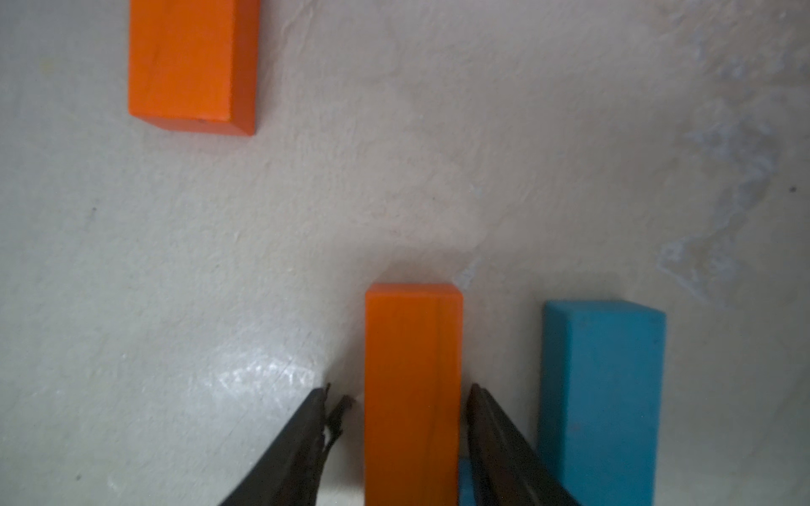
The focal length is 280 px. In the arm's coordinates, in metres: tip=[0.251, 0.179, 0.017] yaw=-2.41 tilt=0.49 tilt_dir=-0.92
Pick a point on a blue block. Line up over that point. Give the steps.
Blue block: pixel (603, 340)
Going straight down, the gripper lands at: (402, 413)
Offset right in the image ≈ 0.059 m
Offset up in the image ≈ 0.027 m
Image right, in the arm's axes = (cos(yaw), sin(yaw)) = (cos(-2.41), sin(-2.41)) = (-0.744, -0.668)
Image up, in the arm's axes = (-sin(yaw), cos(yaw)) = (0.668, -0.744)
Move = offset right × image right + offset up × image up = 0.059 × (-0.744, -0.668) + 0.027 × (0.668, -0.744) = (-0.026, -0.059) m
New position = tip + move = (0.251, 0.179) + (-0.026, -0.059) = (0.225, 0.120) m
Distance to move = √((-0.026)² + (-0.059)²) = 0.064 m
Already lined up (within 0.02 m)? 0.064 ≥ 0.02, so no
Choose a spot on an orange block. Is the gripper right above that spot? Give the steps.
Orange block: pixel (411, 313)
Going straight down, the gripper lands at: (402, 413)
Offset right in the image ≈ 0.001 m
Offset up in the image ≈ 0.034 m
Image right, in the arm's axes = (cos(yaw), sin(yaw)) = (cos(-2.41), sin(-2.41)) = (-0.744, -0.668)
Image up, in the arm's axes = (-sin(yaw), cos(yaw)) = (0.668, -0.744)
Move = offset right × image right + offset up × image up = 0.001 × (-0.744, -0.668) + 0.034 × (0.668, -0.744) = (0.022, -0.026) m
New position = tip + move = (0.251, 0.179) + (0.022, -0.026) = (0.273, 0.153) m
Distance to move = √(0.022² + (-0.026)²) = 0.034 m
Lined up (within 0.02 m)? 0.034 ≥ 0.02, so no
